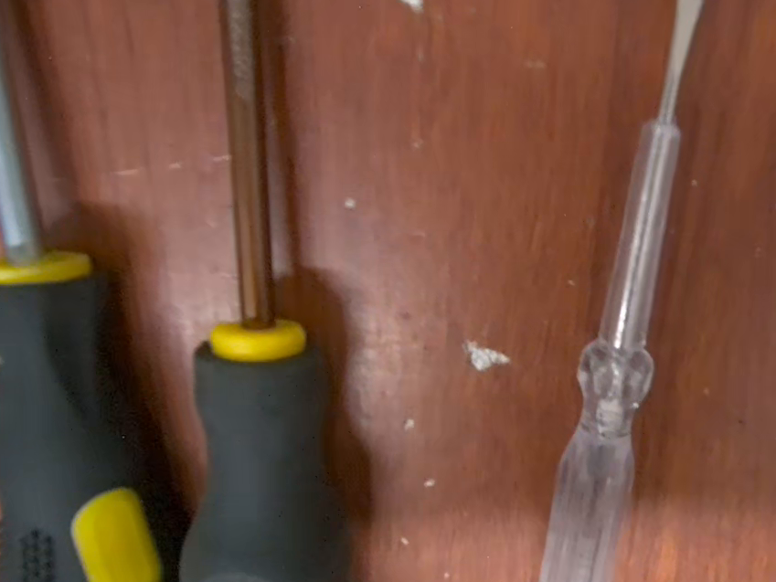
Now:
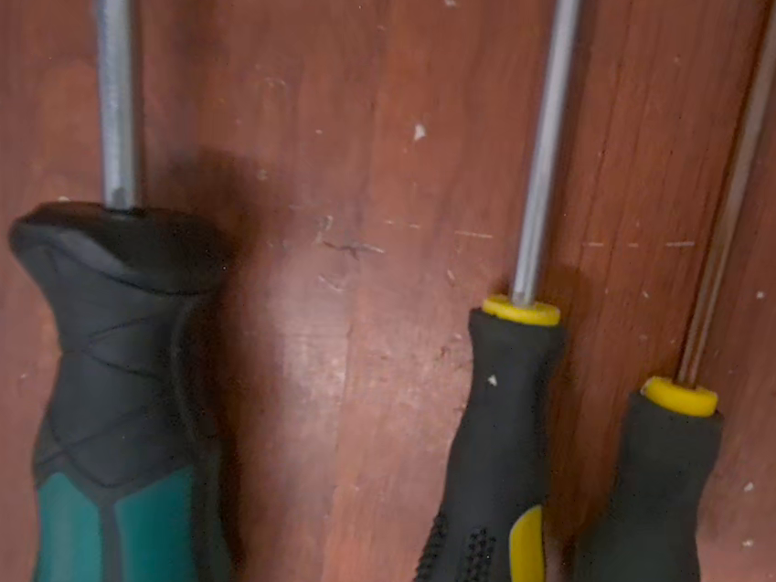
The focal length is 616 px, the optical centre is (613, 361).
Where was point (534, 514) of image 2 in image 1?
[113, 499]
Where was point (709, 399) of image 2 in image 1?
[294, 337]
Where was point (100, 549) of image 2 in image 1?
out of view
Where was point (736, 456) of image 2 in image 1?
[382, 392]
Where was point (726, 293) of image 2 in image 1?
[305, 207]
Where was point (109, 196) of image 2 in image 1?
out of view
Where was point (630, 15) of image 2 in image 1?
out of view
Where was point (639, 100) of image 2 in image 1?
out of view
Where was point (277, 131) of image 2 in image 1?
out of view
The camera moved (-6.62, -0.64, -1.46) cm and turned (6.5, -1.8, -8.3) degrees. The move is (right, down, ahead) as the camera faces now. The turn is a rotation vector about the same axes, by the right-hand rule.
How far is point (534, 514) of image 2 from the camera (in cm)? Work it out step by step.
In image 1: (113, 499)
Lens distortion: small, but non-square pixels can throw off triangulation
Depth by eye ≈ 11.5 cm
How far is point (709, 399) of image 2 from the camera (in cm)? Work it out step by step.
In image 1: (294, 337)
Lens distortion: small
Without the rotation = (294, 337) rotated by (-6.5, 1.8, 8.3) degrees = (320, 363)
Shift in x = 320 - 709 = -389 px
Pixels from centre = 320 - 613 = -293 px
Depth = (focal length × move right - pixels from centre × move ahead) / shift = (616 × (-6.62) - (-293) × (-1.46)) / (-389) = (-4077.92 - 427.78) / (-389) = -4505.7 / (-389) = 11.6 cm
